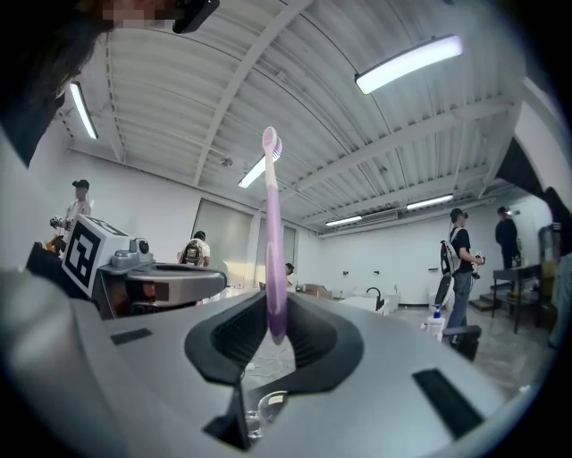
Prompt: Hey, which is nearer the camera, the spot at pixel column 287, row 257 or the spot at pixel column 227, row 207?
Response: The spot at pixel column 227, row 207.

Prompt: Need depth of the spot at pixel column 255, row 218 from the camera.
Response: 377 centimeters.

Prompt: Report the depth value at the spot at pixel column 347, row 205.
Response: 347 centimeters.

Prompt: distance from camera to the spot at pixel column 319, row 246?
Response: 488 centimeters.

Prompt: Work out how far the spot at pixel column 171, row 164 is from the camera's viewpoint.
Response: 223 centimeters.

